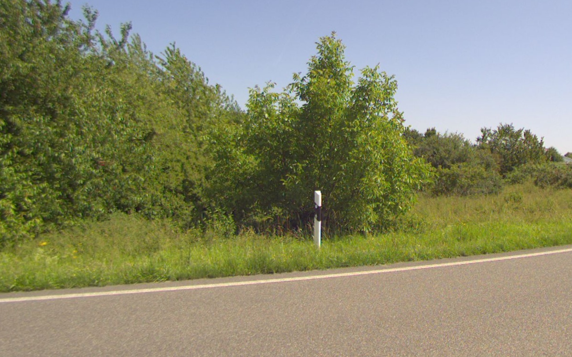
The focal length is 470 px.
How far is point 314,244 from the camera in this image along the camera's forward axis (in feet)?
26.2

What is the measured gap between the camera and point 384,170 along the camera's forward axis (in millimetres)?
11302

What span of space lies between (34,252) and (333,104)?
22.8 ft

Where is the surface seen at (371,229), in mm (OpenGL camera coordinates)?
(2023, -1161, -10880)

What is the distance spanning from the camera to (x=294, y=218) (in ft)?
40.7

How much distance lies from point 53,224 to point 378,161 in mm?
8078

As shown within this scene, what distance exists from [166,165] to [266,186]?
643 cm

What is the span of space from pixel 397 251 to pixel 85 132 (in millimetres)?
8663

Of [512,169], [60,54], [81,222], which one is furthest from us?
[512,169]

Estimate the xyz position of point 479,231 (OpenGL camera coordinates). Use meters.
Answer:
(4.52, -1.19, -10.46)

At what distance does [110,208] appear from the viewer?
13.6m

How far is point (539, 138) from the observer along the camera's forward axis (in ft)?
167

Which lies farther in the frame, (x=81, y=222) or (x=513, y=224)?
(x=81, y=222)

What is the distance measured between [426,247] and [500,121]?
50471 mm

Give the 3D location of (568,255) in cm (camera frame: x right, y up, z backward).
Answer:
(495, -130, -767)

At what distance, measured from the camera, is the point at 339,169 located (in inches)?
421

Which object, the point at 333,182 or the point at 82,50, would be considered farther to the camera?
the point at 82,50

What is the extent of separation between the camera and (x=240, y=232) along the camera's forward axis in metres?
11.5

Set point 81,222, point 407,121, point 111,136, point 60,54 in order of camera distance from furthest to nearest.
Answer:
point 60,54 > point 111,136 > point 81,222 > point 407,121

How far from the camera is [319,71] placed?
11567 millimetres

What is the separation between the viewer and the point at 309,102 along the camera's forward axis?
11.8 meters

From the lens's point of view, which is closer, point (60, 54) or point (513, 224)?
point (513, 224)

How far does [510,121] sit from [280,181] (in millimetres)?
47861
